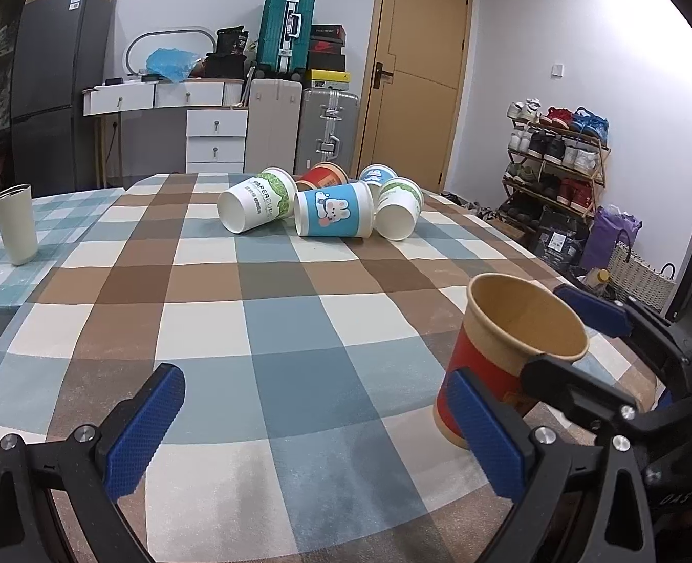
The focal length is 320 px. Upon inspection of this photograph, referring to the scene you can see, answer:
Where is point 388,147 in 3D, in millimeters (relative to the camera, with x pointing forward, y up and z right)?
(2485, 1125, 374)

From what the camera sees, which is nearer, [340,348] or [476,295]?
[476,295]

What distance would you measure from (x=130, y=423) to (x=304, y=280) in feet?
0.759

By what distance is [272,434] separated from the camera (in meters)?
0.151

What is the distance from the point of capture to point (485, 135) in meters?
2.371

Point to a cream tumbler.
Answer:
[15, 224]

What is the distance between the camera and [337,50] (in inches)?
64.42

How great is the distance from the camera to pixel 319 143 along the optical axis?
1.761m

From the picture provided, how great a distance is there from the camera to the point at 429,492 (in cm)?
13.4

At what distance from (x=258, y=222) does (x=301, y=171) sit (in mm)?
1587

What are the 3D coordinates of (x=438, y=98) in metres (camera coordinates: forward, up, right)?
(2.402, 1.631, 0.873)

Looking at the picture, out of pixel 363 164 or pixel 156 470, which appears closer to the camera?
pixel 156 470

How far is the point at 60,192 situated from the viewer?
48.74 inches

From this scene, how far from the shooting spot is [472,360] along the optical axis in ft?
0.444

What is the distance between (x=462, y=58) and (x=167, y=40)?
8.232 feet

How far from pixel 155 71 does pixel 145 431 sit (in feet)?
6.218

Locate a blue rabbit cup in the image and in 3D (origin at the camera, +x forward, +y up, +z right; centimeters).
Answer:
[336,210], at (35.7, 8.2, -1.0)

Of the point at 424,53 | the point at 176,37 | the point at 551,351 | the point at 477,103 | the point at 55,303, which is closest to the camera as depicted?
the point at 551,351

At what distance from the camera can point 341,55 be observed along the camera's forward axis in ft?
5.394
